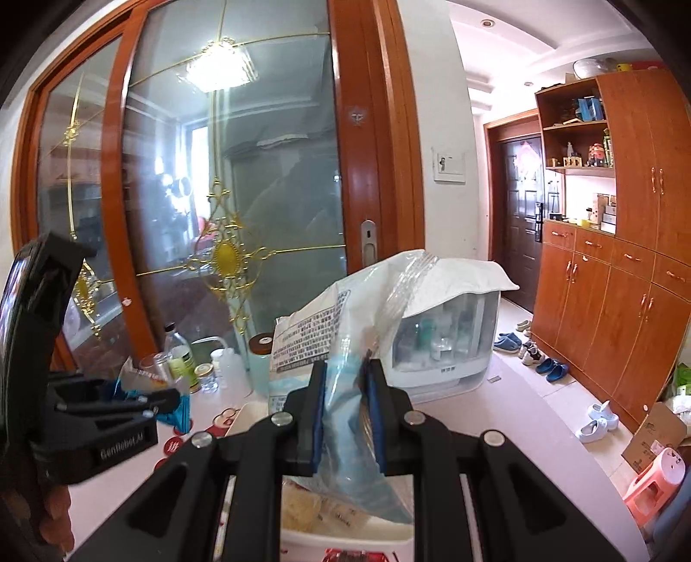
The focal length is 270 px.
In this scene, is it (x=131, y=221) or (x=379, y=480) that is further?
(x=131, y=221)

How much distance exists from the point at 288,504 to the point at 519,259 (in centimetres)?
306.8

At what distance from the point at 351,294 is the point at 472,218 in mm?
579

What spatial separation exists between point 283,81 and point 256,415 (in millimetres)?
734

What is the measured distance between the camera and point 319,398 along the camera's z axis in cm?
8.6

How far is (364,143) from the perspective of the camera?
0.530 m

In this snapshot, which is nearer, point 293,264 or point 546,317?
point 293,264

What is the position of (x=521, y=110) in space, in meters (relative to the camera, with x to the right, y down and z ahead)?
(1.722, -1.731, 1.772)

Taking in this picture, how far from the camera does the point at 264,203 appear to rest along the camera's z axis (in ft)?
1.847

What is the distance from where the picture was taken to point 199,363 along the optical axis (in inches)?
23.79

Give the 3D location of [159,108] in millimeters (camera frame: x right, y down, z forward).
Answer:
(-485, -465, 452)

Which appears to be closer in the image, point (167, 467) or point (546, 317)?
point (167, 467)

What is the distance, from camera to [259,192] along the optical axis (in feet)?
1.819

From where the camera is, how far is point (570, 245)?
1324 mm

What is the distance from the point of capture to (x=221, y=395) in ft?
1.853

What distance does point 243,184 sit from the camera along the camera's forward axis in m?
0.544

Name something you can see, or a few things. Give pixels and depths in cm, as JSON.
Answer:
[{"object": "large white-and-blue bag", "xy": [345, 329], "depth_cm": 11.8}]

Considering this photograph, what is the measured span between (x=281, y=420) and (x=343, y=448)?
0.110ft
